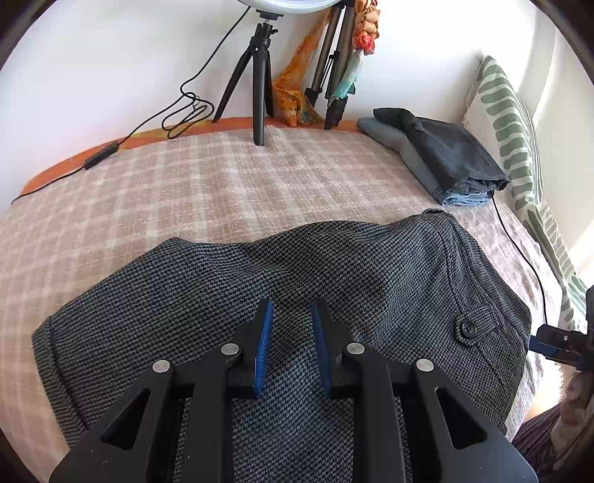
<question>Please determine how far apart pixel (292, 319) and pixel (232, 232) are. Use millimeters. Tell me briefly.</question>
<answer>The 3D distance between pixel (292, 319) and pixel (232, 232) comes to 101 mm.</answer>
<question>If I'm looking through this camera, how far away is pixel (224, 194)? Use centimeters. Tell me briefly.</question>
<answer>The distance from the camera to pixel (224, 194) is 22.8 cm.</answer>
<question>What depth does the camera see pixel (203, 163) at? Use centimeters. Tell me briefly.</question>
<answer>From the lens, pixel (203, 163) is about 26.3 cm away.</answer>
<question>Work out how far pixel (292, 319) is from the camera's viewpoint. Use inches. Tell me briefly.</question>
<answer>Pixel (292, 319) has a depth from the camera of 5.3 in.</answer>
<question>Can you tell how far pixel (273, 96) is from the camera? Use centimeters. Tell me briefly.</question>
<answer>The camera is separated from pixel (273, 96) by 35.7 cm.</answer>
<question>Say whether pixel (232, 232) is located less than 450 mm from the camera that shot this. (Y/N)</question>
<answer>Y.</answer>
